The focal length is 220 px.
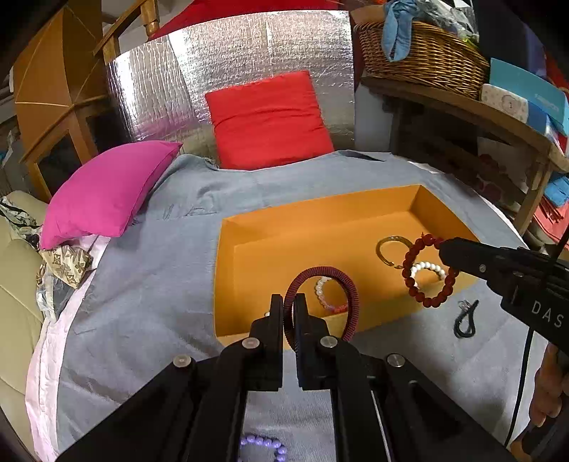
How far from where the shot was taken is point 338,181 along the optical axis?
19.55 inches

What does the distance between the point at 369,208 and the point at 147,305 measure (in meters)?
0.41

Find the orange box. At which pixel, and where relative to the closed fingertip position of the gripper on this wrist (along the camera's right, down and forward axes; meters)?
(277, 256), offset (-0.010, -0.016, 0.211)

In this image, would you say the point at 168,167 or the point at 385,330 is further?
the point at 168,167

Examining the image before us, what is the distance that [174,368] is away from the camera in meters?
0.06

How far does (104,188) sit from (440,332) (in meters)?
0.62

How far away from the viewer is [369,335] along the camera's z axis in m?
0.23

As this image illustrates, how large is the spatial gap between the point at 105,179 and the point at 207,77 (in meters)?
0.57

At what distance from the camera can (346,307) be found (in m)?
0.25

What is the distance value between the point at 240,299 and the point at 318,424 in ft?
0.63

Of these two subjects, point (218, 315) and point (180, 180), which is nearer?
point (218, 315)

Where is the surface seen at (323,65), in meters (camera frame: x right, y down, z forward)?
(0.159, -0.717, 0.649)

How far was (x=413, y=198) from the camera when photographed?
360 mm

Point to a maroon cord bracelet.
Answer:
[343, 282]

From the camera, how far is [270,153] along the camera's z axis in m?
0.66

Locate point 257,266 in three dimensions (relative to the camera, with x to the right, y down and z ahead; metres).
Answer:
(-0.041, 0.034, 0.332)

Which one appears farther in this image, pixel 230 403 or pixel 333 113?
pixel 333 113

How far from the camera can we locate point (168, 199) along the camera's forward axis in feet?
1.51

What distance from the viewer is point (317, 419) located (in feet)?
0.55
